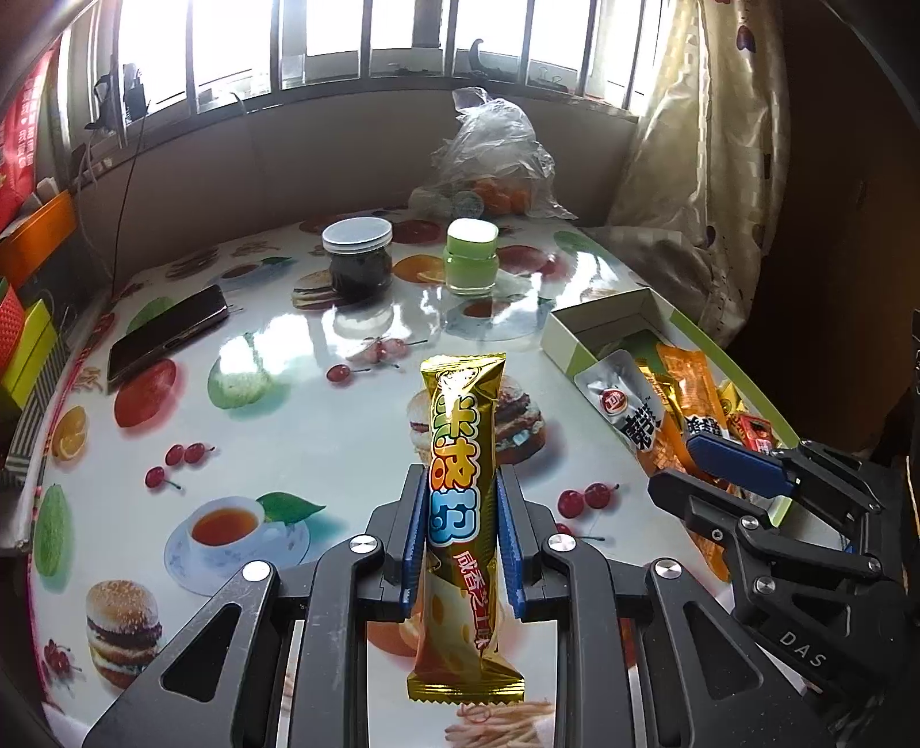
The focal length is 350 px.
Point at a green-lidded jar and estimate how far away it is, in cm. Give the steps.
Pixel: (471, 260)
Edges: (443, 256), (497, 256)
Size in pixels = 497 - 443 = 54 px
Actual size: about 5.1 cm
Depth = focal length * actual size / size in pixels = 350 * 5.1 / 54 = 33.1 cm
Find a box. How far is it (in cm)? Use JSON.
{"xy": [631, 320], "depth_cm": 33.4}
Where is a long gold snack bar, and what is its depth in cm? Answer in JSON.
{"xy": [461, 666], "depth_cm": 8.1}
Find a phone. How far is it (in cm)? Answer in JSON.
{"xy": [202, 310], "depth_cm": 29.8}
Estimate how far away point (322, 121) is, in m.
0.400
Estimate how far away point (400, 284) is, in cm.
35.4
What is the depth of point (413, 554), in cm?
7.8
